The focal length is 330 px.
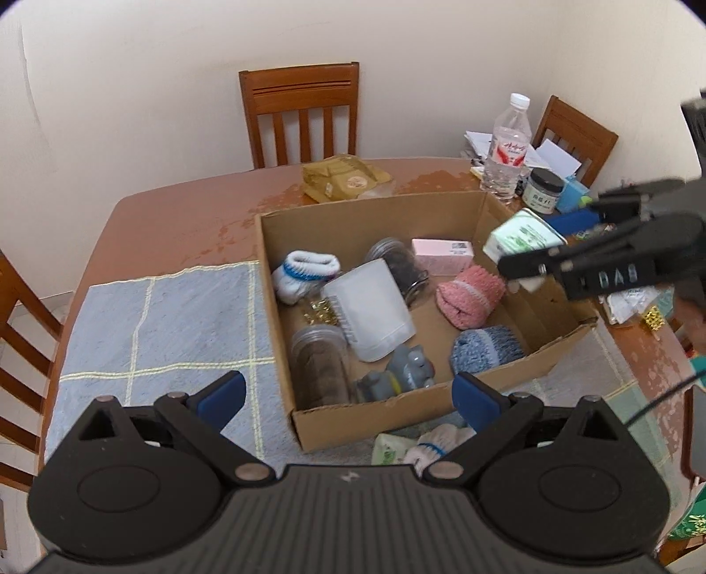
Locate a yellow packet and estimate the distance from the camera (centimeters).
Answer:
(344, 177), 45.6 centimeters

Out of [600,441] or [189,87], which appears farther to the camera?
[189,87]

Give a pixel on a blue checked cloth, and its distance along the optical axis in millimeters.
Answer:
(168, 322), 340 millimeters

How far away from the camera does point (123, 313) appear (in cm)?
34.5

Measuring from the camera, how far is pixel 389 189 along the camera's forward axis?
1.586 ft

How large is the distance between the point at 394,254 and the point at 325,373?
161 millimetres

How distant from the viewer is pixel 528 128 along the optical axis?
41.2 centimetres

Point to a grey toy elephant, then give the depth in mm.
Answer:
(408,367), 275 mm

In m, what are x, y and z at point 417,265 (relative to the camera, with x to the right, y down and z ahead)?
(0.077, -0.035, 0.364)

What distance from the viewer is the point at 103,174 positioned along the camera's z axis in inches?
34.17

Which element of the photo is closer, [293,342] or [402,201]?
[293,342]

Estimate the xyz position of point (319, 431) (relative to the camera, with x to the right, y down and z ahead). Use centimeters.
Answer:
(-2.1, 9.5, 21.7)

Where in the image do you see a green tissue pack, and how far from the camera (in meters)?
(523, 234), 0.193 meters

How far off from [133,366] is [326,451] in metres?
0.228

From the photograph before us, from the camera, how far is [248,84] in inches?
31.07

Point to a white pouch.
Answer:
(371,309)

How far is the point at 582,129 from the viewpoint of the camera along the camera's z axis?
901mm

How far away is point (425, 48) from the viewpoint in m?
0.867

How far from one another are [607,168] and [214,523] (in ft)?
4.532

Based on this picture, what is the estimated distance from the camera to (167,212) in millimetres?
492

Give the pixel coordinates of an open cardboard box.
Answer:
[283,318]

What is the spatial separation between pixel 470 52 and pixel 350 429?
1267 millimetres
